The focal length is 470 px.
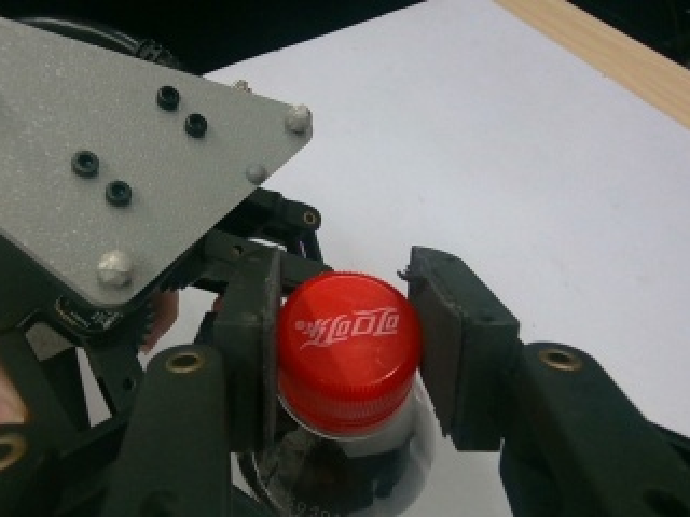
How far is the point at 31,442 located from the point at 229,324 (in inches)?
1.16

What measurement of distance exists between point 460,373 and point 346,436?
0.03 m

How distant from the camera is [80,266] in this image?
0.07m

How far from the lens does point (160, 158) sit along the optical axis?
84 mm

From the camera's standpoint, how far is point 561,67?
18.02 inches

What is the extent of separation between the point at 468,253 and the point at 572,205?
9.2 centimetres

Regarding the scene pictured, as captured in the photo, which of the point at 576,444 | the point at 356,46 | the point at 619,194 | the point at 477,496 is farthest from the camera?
the point at 356,46

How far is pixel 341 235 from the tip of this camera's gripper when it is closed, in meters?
0.24

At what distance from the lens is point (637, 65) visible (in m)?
0.49

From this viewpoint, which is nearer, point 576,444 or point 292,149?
point 576,444

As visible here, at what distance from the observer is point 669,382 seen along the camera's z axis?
0.28 metres

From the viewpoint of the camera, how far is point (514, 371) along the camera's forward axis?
74mm

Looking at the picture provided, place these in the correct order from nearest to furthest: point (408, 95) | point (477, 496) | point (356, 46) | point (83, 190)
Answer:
point (83, 190), point (477, 496), point (408, 95), point (356, 46)

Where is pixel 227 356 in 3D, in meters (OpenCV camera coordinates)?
(-0.018, 0.015, 0.072)

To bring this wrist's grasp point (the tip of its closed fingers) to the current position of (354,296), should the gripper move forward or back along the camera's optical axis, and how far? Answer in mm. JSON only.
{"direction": "back", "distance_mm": 21}

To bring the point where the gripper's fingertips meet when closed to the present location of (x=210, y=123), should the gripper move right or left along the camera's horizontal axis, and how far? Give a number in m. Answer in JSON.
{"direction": "left", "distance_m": 0.026}

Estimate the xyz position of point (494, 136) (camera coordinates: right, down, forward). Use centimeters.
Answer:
(12.5, -10.3, 40.6)

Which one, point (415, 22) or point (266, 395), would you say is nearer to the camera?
point (266, 395)

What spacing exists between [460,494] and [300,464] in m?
0.18

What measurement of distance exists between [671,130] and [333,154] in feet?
0.92

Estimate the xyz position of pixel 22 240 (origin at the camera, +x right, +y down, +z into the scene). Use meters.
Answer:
(-0.052, -0.003, 0.071)

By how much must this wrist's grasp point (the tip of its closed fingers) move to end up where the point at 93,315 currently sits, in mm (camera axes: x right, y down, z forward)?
(-64, 8, 4)

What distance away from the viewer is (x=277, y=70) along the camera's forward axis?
466 millimetres

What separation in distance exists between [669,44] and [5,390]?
180.2 cm

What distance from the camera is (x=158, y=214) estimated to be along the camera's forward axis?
8.2cm

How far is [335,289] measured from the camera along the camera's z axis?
92 millimetres

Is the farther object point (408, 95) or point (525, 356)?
point (408, 95)
